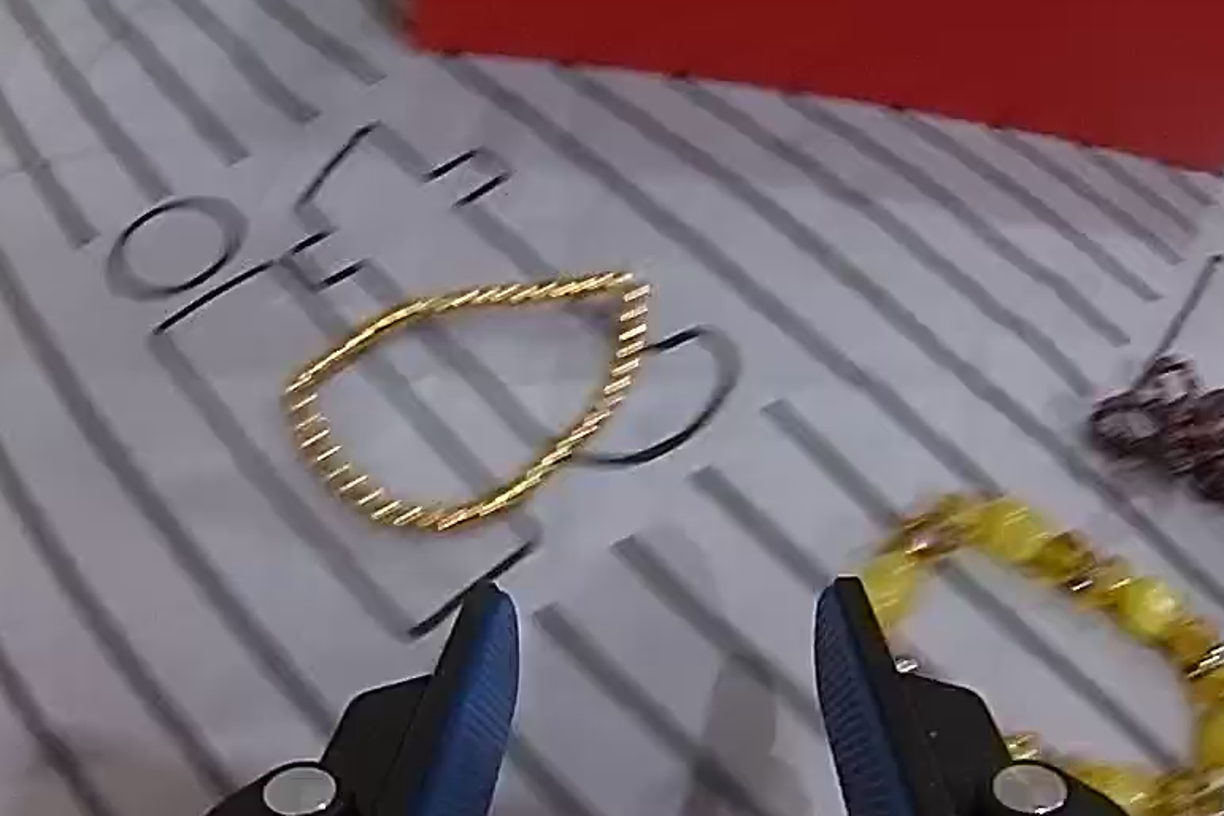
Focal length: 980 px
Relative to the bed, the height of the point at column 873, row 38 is 0.8 inches.
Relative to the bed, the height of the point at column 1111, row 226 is 0.0 inches.
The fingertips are 0.7 inches off the bed.
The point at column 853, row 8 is 1.0 inches above the bed.
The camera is 5.7 inches above the bed.
